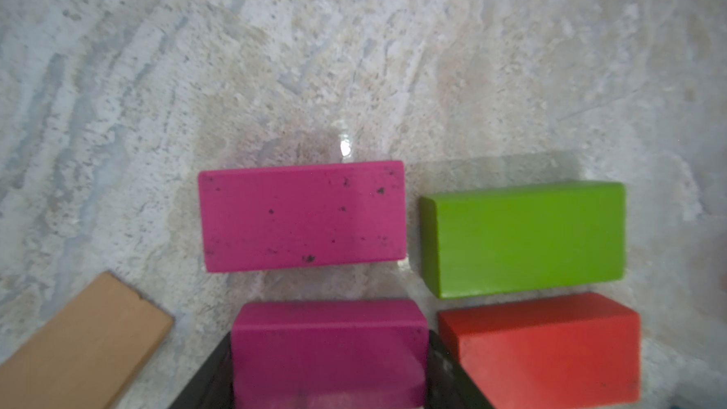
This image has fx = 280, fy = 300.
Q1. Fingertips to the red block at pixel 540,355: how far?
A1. 2.7 inches

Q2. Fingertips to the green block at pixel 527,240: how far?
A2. 2.8 inches

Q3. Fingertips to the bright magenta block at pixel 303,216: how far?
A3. 1.8 inches

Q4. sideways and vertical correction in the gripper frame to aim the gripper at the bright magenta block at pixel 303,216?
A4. 0.3 inches to the left, 1.7 inches up

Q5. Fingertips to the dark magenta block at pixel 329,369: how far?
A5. 0.5 inches

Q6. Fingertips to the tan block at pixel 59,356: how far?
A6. 3.2 inches

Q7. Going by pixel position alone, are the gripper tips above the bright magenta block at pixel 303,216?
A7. no

